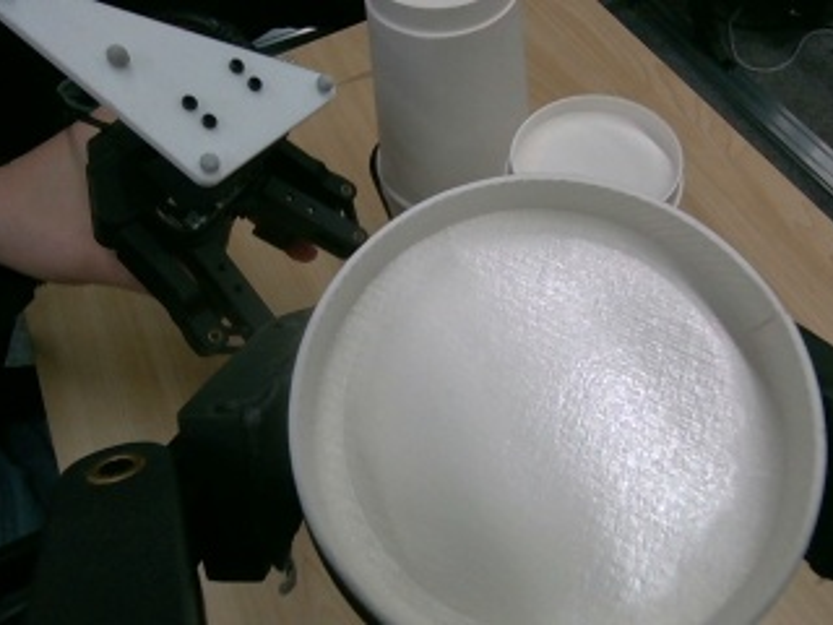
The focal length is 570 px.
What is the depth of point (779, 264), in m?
0.44
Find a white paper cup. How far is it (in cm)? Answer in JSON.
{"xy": [446, 45], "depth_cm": 22.8}
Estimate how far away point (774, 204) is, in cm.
46.8
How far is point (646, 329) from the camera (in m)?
0.08
